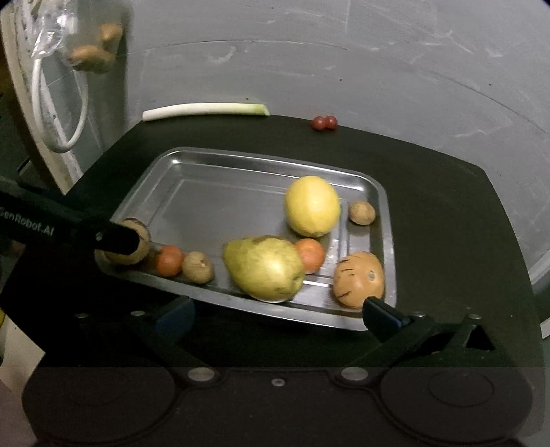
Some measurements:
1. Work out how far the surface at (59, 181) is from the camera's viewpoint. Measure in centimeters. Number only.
50.1
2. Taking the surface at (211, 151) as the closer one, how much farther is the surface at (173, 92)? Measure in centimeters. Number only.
10.8
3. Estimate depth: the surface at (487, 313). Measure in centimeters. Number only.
19.9
